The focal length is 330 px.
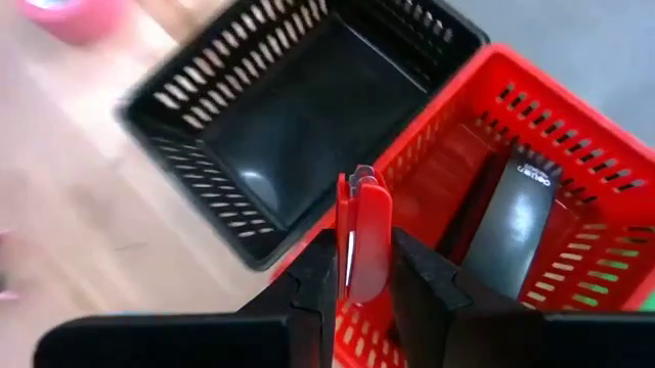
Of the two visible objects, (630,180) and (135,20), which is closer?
(630,180)

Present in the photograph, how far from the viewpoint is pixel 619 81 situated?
0.20 m

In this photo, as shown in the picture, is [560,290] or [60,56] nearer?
[560,290]

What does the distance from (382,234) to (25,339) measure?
239 mm

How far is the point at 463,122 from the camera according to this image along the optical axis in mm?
193

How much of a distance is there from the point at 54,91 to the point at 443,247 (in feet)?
0.90

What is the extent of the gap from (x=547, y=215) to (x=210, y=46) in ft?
0.59

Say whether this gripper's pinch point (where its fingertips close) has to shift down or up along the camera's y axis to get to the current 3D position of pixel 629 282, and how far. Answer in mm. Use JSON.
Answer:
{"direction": "down", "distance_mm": 22}

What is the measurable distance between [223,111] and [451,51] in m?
0.14

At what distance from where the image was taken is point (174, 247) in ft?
0.66

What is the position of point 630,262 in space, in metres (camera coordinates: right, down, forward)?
(0.128, 0.034, 0.142)

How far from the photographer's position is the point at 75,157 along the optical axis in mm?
218

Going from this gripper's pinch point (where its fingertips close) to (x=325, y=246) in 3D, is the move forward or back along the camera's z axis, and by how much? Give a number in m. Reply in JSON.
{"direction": "back", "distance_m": 0.019}

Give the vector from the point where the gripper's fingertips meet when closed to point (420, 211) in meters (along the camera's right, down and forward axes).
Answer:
(0.039, -0.003, 0.080)

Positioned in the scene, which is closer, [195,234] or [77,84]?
[195,234]

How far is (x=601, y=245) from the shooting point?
164mm

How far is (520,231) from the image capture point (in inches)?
5.49

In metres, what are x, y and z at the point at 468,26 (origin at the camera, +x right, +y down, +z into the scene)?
(0.064, -0.075, 0.156)

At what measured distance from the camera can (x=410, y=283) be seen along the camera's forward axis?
78mm

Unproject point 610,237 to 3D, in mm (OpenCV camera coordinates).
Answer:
(137, 26, 163)

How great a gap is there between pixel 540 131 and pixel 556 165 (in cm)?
1.8

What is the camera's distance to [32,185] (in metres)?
0.22

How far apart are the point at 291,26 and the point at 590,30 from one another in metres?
0.18

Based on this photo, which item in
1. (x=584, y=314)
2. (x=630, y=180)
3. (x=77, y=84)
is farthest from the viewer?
(x=77, y=84)

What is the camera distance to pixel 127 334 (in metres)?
0.04

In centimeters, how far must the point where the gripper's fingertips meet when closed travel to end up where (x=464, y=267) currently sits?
5.9

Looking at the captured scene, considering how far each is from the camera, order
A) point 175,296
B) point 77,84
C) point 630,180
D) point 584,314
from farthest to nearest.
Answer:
point 77,84 → point 175,296 → point 630,180 → point 584,314
